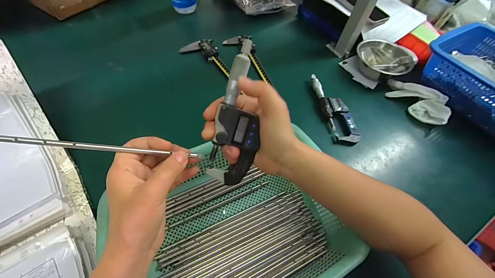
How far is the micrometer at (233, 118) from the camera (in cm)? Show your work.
Opposite edges: (249, 39), (227, 185)
Actual span ≈ 16.1 cm
Span in pixels = √((249 - 227)² + (185 - 39)²) = 148 px
Focal length ≈ 210 px
Distance from the camera = focal length · actual span / span in pixels = 210 · 16.1 / 148 = 22.8 cm
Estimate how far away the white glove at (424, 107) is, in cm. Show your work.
Opposite edges: (385, 93), (451, 114)
Actual span ≈ 14.6 cm
Span in pixels = √((451 - 385)² + (114 - 93)²) = 69 px
Distance from the camera = focal length · actual span / span in pixels = 210 · 14.6 / 69 = 44.4 cm
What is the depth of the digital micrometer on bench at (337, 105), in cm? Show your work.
Opposite edges: (314, 74), (344, 142)
Actual span ≈ 16.0 cm
Span in pixels = √((344 - 314)² + (142 - 74)²) = 74 px
Distance from the camera = focal length · actual span / span in pixels = 210 · 16.0 / 74 = 45.4 cm
